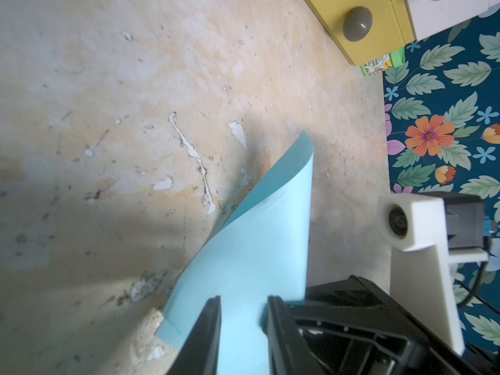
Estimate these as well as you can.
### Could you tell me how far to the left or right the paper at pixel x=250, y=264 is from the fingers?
Right 0.1 centimetres.

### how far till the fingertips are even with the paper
About 2.6 centimetres.

